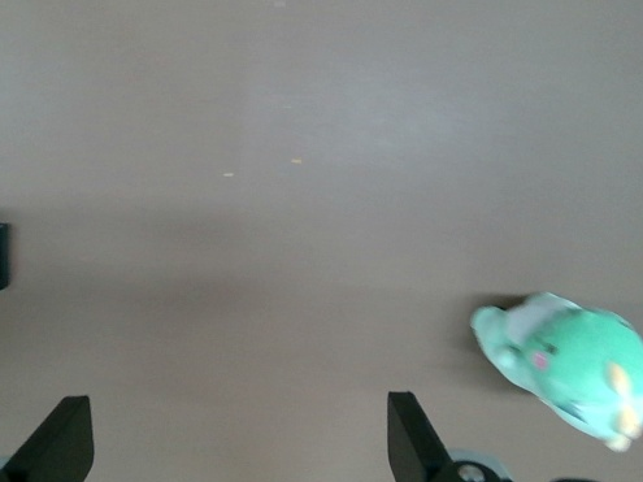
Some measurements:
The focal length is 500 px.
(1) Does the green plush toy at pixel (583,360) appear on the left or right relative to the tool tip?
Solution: right
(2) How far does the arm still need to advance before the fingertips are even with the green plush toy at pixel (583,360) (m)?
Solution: 0.251
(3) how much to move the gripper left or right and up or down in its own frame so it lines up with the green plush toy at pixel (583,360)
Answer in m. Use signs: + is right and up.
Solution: 0.279, -0.090
